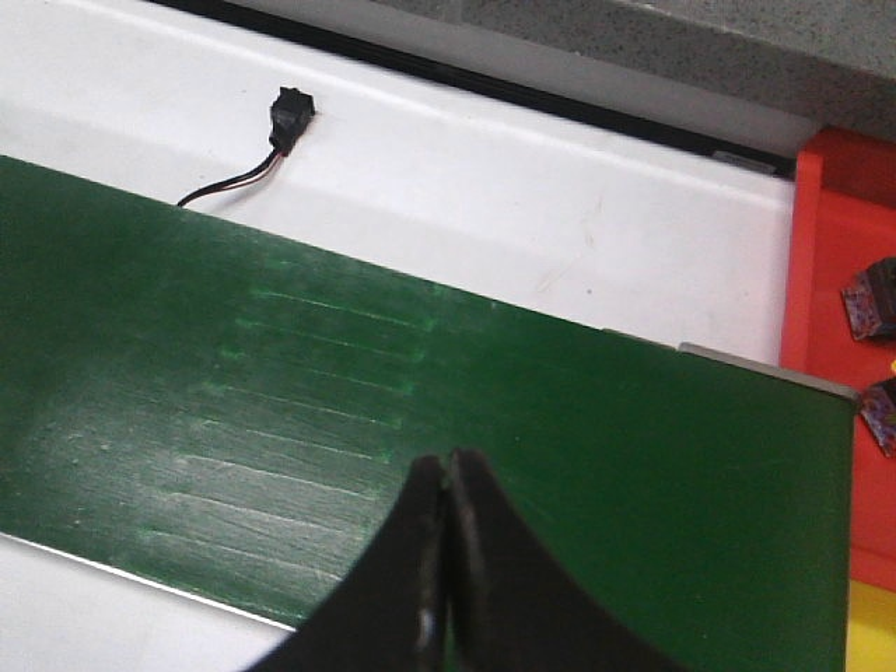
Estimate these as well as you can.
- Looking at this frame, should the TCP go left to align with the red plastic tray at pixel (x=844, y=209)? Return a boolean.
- False
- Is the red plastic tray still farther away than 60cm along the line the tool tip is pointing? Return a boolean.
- False
